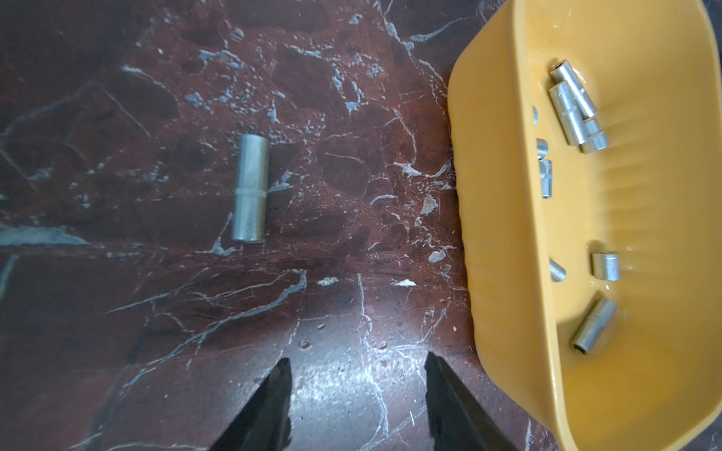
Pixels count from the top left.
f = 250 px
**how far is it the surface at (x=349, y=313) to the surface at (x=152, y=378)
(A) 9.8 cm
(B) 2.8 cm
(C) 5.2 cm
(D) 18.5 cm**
(A) 9.8 cm

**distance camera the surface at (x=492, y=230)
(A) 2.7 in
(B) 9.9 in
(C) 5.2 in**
(C) 5.2 in

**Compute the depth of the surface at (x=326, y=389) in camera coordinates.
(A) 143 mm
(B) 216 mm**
(A) 143 mm

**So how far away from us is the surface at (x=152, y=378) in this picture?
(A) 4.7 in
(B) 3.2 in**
(A) 4.7 in

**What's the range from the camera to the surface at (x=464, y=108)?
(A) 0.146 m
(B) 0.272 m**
(A) 0.146 m

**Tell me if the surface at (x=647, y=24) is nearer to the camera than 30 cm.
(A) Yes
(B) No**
(A) Yes

